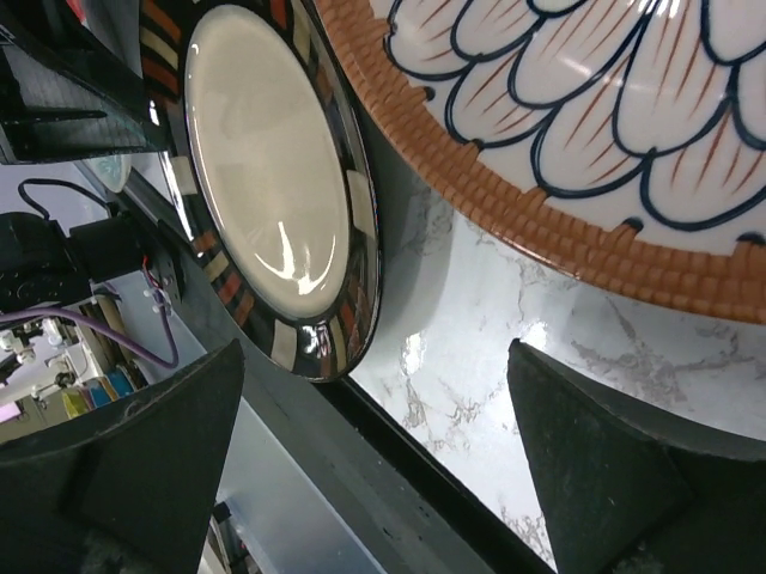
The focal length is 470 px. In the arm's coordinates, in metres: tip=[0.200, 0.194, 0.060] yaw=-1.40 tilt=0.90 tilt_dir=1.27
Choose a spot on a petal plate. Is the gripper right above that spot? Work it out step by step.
Petal plate: pixel (575, 121)
Where the gripper would land: (474, 299)
Error right in the image ≈ 0.038 m
Error up in the image ≈ 0.073 m
Image right, in the arm's axes = (cos(yaw), sin(yaw)) = (cos(-1.40), sin(-1.40)) = (0.170, -0.985)
Image up, in the arm's axes = (-sin(yaw), cos(yaw)) = (0.985, 0.170)
Move = error right × image right + error up × image up = 0.038 × (0.170, -0.985) + 0.073 × (0.985, 0.170) = (0.078, -0.025) m
Goal = tip + move = (0.200, 0.194) + (0.078, -0.025) = (0.278, 0.169) m
Distance to move = √(0.078² + (-0.025)²) = 0.082 m
Lined up (within 0.02 m)? 0.082 ≥ 0.02, so no
